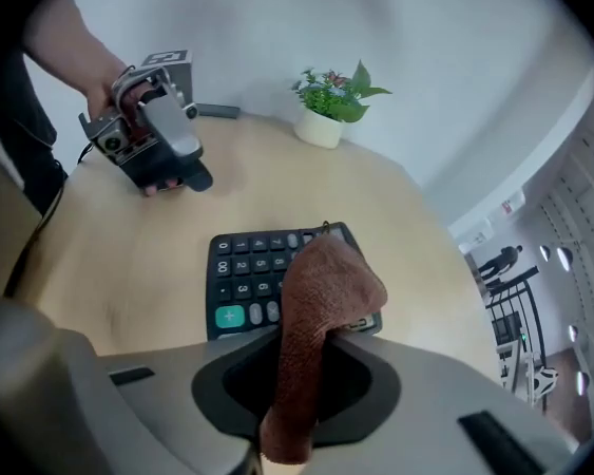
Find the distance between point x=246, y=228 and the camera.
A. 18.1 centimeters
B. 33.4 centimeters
A

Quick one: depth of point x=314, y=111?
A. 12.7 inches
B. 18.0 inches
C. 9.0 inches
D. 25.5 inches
A

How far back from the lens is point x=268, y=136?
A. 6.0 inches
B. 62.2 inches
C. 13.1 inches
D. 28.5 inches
C

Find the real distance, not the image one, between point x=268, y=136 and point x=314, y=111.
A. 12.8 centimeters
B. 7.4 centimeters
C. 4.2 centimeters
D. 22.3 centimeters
A

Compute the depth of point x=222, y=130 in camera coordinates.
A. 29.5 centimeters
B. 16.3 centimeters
A

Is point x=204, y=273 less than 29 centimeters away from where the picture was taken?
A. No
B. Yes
B

